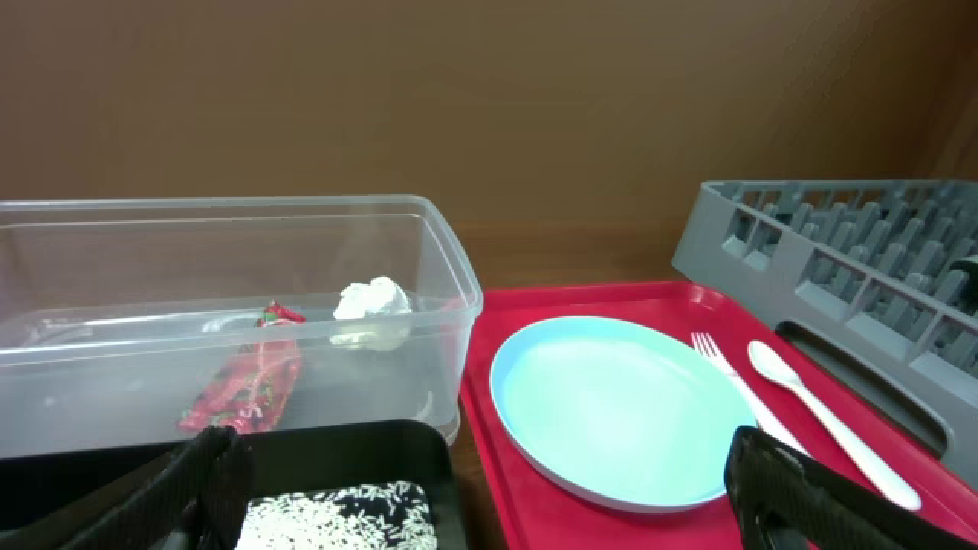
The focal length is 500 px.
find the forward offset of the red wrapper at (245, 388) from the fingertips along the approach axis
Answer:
5.1 in.
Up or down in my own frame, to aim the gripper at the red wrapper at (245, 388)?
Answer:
Down.
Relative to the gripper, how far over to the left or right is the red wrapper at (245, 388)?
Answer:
4.9 in left.
